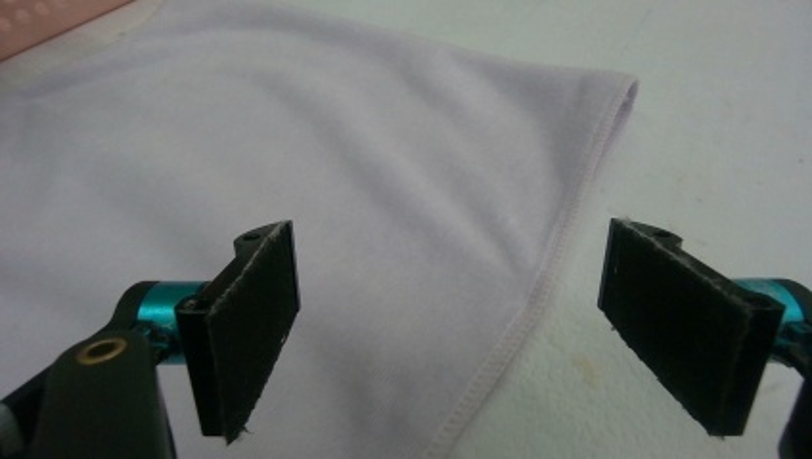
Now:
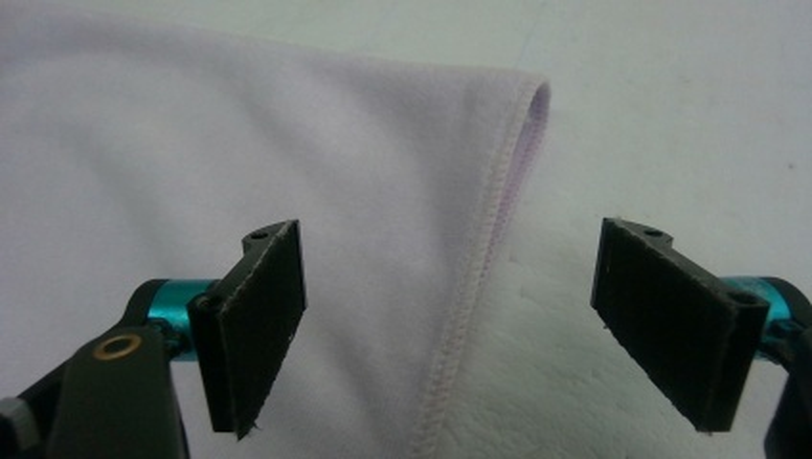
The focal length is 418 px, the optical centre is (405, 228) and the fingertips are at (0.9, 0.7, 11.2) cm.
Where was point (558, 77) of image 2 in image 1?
[644, 77]
